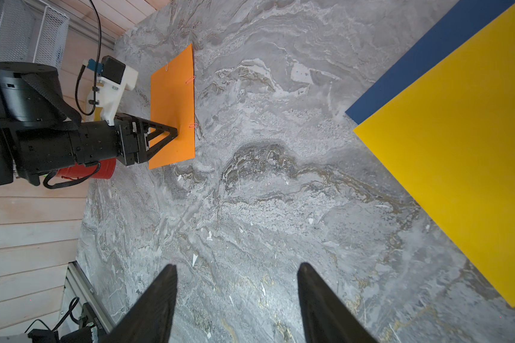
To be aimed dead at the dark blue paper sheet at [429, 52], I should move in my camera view up.
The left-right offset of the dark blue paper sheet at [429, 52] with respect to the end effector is 16.6 centimeters right.
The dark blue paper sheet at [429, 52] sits 17.6 centimeters from the camera.
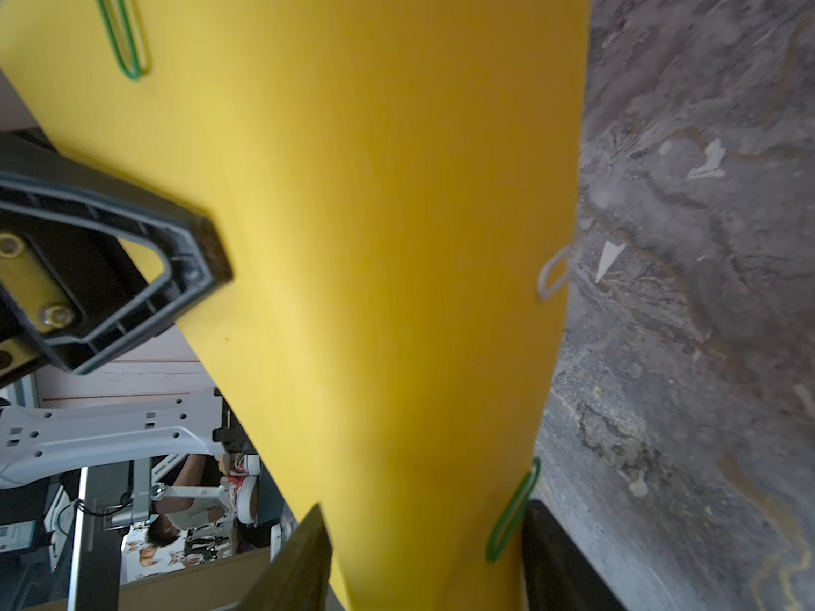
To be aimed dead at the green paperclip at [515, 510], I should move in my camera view up.
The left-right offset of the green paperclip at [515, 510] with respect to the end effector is 2.0 centimeters right.
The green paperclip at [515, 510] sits 8.5 centimeters from the camera.
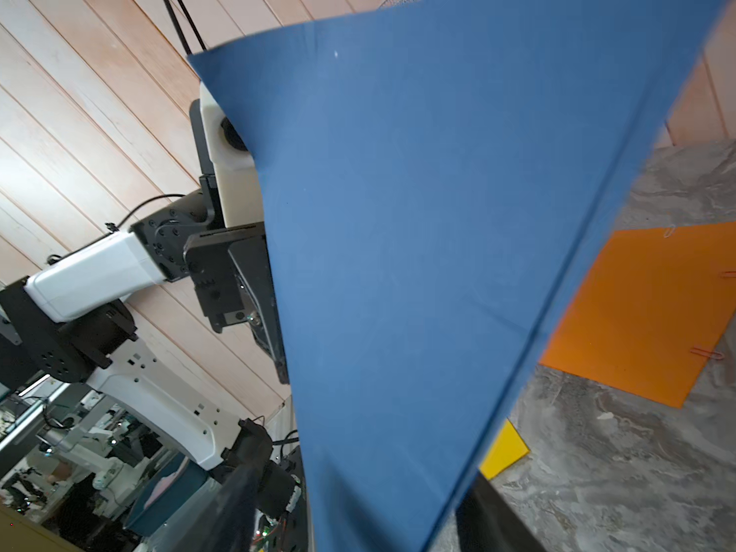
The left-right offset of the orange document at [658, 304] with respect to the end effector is 30.9 centimeters right.
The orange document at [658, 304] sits 34.3 centimeters from the camera.
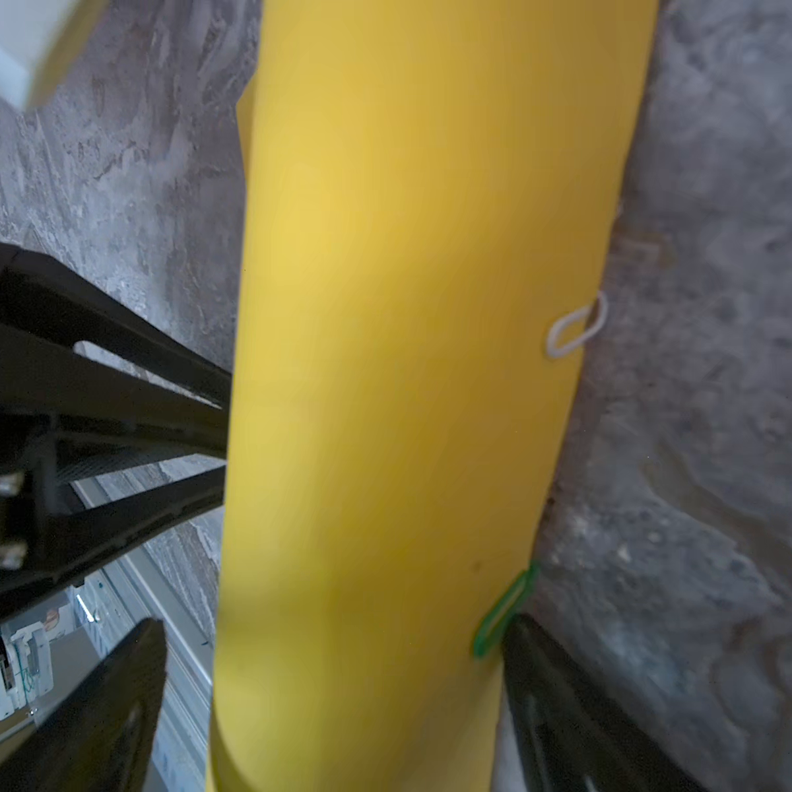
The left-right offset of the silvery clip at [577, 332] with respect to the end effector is 4.2 centimeters right.
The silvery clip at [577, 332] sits 7.9 centimeters from the camera.
